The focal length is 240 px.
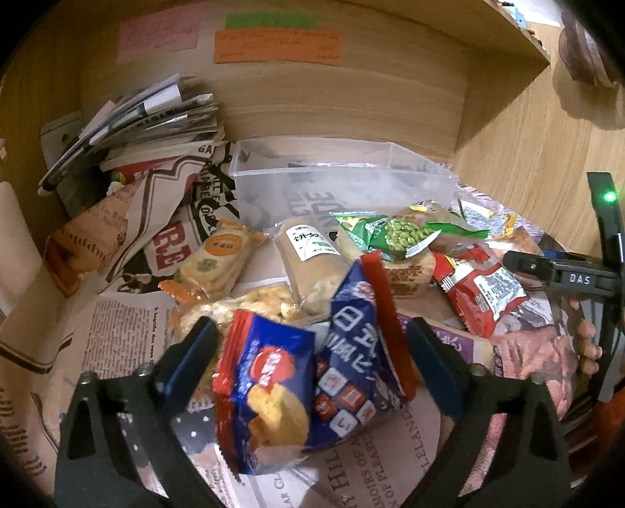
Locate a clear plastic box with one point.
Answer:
[344,172]

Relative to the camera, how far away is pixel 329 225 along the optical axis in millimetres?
256

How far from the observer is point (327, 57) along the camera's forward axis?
30.1cm

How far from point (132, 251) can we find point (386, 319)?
9.51 inches

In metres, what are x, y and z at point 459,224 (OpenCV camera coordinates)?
(0.129, -0.024, 0.179)

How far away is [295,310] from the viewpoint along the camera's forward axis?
0.132 m

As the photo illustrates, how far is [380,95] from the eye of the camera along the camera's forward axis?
0.363 meters

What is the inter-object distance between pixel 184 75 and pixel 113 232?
26.0cm

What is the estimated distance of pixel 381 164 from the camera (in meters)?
0.428

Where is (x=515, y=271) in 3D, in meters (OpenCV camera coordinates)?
(0.195, 0.019, 0.167)

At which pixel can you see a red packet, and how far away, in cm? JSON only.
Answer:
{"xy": [484, 289], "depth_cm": 14.8}

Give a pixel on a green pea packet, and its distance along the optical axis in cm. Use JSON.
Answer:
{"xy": [391, 235], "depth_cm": 14.5}

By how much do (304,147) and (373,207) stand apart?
0.712 feet

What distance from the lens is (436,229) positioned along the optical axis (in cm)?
16.7

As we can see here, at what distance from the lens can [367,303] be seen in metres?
0.093

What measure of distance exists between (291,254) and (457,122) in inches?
20.81

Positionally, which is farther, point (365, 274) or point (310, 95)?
point (310, 95)

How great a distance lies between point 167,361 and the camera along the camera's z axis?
6.7 cm

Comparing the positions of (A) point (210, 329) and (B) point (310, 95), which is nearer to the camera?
(A) point (210, 329)

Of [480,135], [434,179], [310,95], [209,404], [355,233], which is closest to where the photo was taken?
[209,404]
